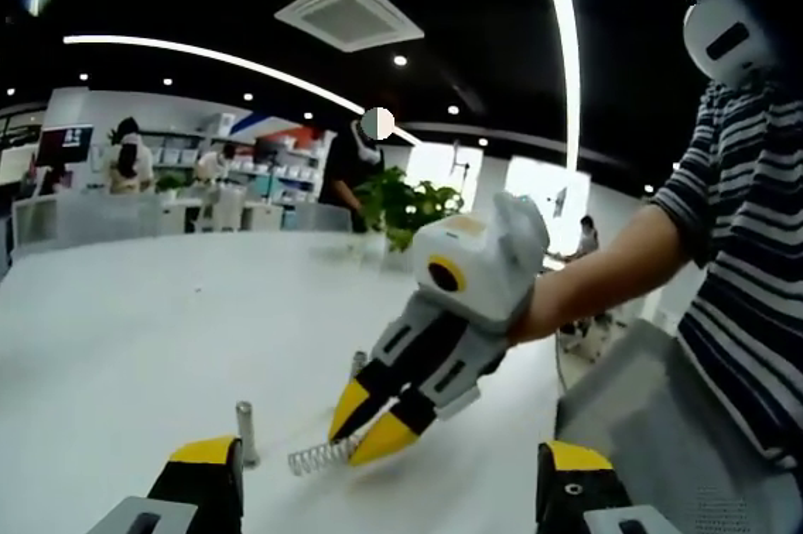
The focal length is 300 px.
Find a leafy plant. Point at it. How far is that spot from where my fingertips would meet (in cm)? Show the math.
Where the fingertips would meet: at (404, 444), depth ≈ 11.6 cm
Leafy plant: at (399, 208), depth ≈ 90.1 cm
Ahead = object depth − fingertip depth = 90.1 − 11.6 = 78.5 cm
Right of the fingertips ≈ 0.6 cm
Down from the fingertips ≈ -36.1 cm
Straight-line distance = √(ahead² + right² + down²) = √(78.5² + 0.6² + (-36.1)²) = 86.4 cm
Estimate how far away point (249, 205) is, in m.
2.680
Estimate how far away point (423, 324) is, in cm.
21.3
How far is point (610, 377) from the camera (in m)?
0.311
